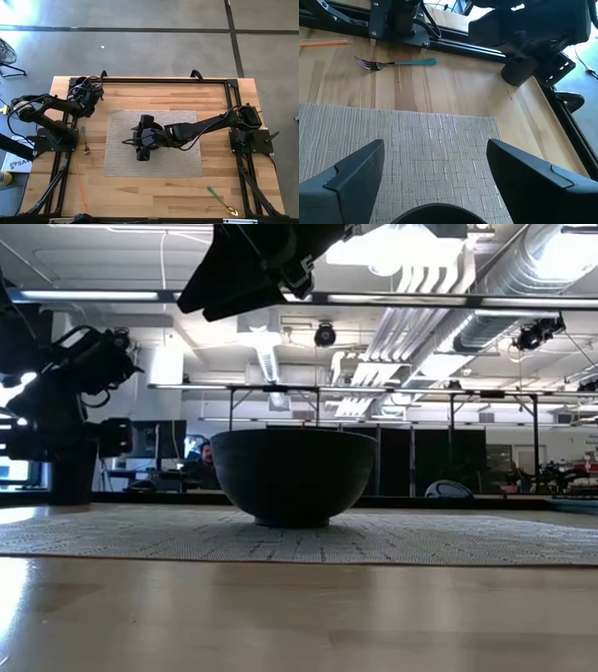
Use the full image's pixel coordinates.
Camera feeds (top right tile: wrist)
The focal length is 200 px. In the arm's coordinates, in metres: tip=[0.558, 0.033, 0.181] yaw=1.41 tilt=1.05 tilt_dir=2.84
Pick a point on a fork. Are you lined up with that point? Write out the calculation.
Fork: at (394, 62)
Going straight down, the gripper lands at: (391, 217)
Gap right in the picture: about -0.021 m
Gap up in the picture: about 0.273 m
Picture right, in the arm's axes = (cos(yaw), sin(yaw)) = (cos(1.41), sin(1.41)) = (0.160, 0.987)
Picture up, in the arm's axes = (-sin(yaw), cos(yaw)) = (-0.987, 0.160)
Move = gap right * picture right + gap up * picture up = -0.021 * (0.160, 0.987) + 0.273 * (-0.987, 0.160) = (-0.273, 0.023) m
New position = tip + move = (0.558, 0.033) + (-0.273, 0.023) = (0.285, 0.056) m
Length of the move = sqrt((-0.273)^2 + 0.023^2) = 0.274 m
Lined up (within 0.02 m)? 0.274 >= 0.02, so no
